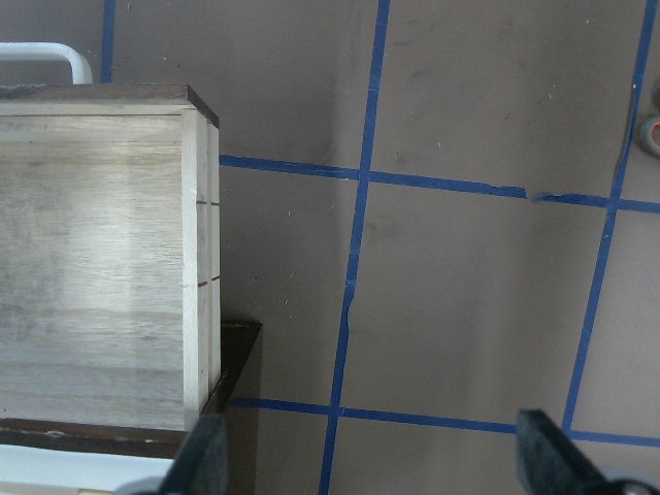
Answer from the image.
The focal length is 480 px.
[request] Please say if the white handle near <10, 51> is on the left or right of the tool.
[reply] left
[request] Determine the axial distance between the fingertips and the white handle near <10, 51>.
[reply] 15.3 cm
